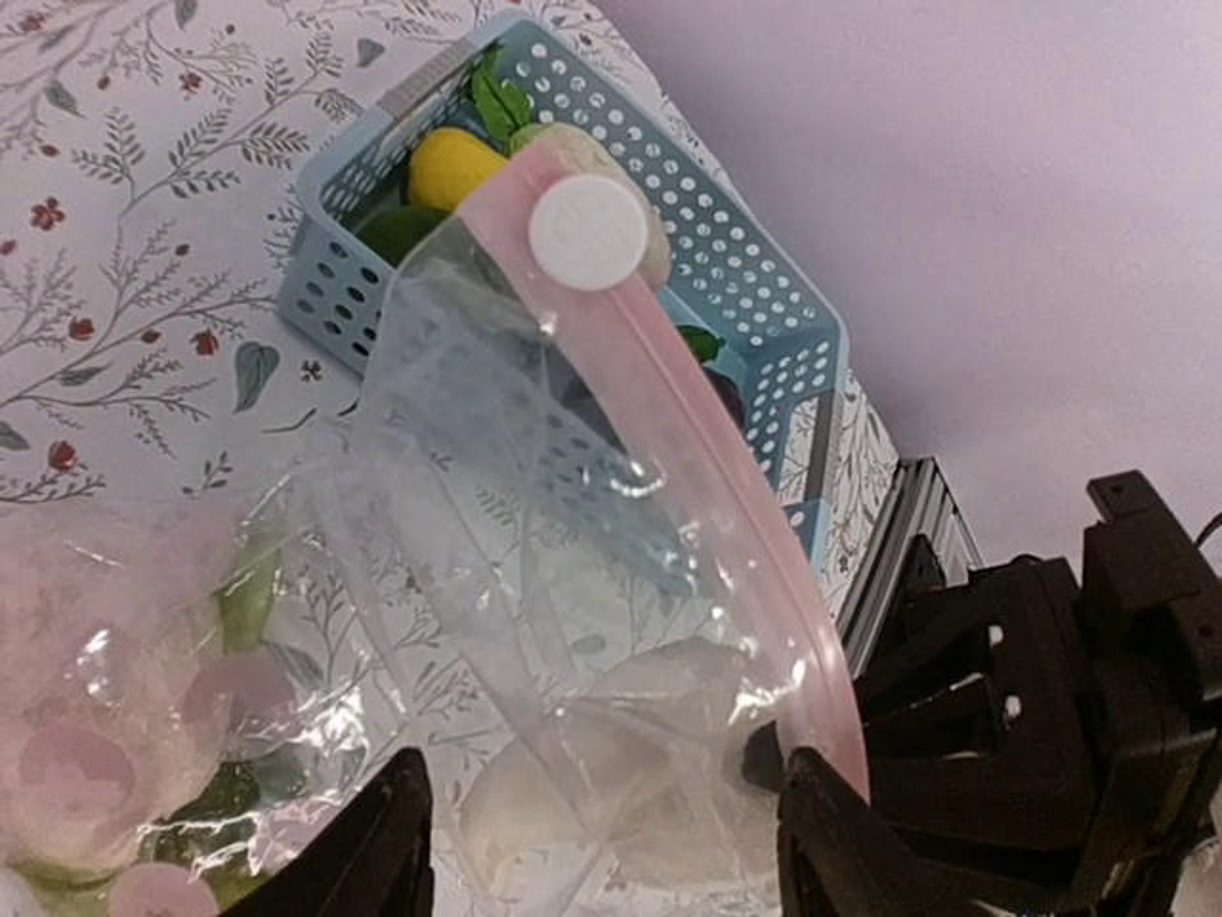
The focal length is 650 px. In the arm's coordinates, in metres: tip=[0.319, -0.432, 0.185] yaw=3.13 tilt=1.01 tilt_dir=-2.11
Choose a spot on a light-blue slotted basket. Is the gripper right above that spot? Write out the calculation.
Light-blue slotted basket: pixel (736, 285)
Where the gripper would land: (315, 718)
Gap right in the picture ≈ 0.214 m
Gap up in the picture ≈ 0.270 m
Picture right, in the arm's axes = (cos(yaw), sin(yaw)) = (cos(3.13), sin(3.13)) = (-1.000, 0.012)
Picture up, in the arm's axes = (-sin(yaw), cos(yaw)) = (-0.012, -1.000)
Move = gap right * picture right + gap up * picture up = 0.214 * (-1.000, 0.012) + 0.270 * (-0.012, -1.000) = (-0.217, -0.267) m
New position = tip + move = (0.319, -0.432) + (-0.217, -0.267) = (0.102, -0.699) m
Distance to move = sqrt((-0.217)^2 + (-0.267)^2) = 0.344 m
Lined up (within 0.02 m)? 0.344 >= 0.02, so no
